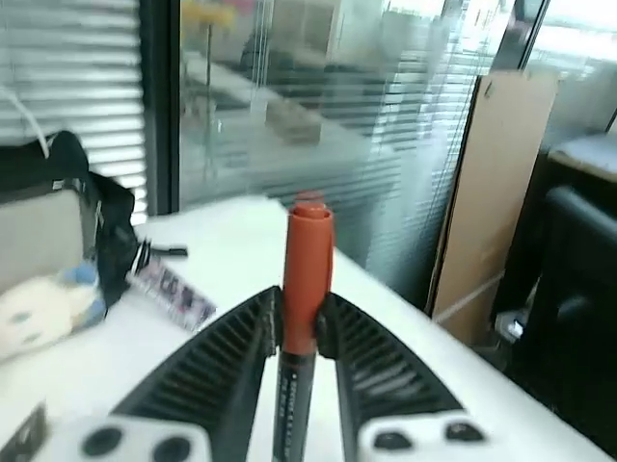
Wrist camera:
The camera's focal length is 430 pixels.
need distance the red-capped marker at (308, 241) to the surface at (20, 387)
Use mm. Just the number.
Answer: 427
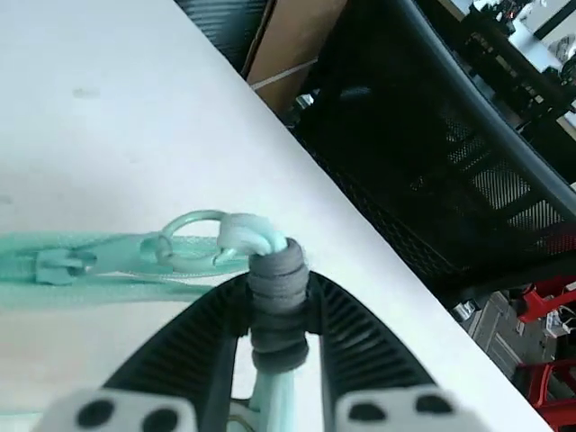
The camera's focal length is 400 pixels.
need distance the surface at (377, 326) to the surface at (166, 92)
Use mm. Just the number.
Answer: 447
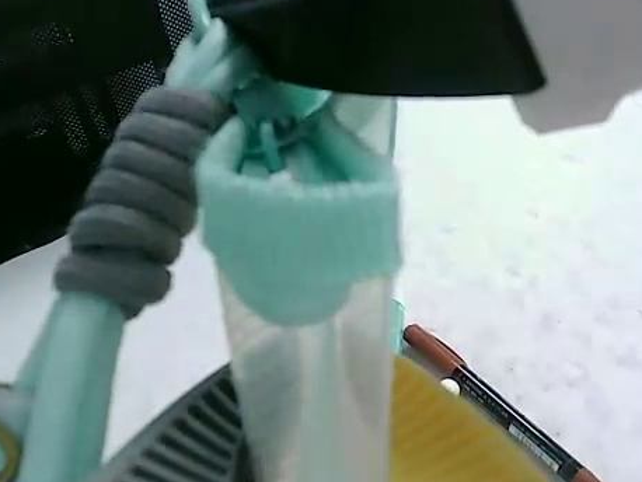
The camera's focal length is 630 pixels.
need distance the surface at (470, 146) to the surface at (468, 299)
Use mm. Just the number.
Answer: 180
